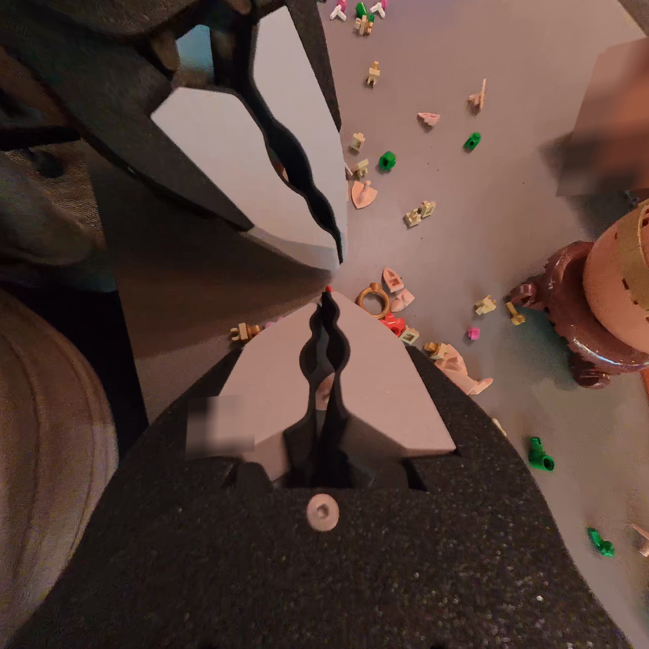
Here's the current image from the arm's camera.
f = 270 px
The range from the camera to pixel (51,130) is 20.3cm.
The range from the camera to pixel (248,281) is 14.5cm.
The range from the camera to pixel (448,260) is 17.3cm.
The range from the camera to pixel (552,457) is 14.9cm.
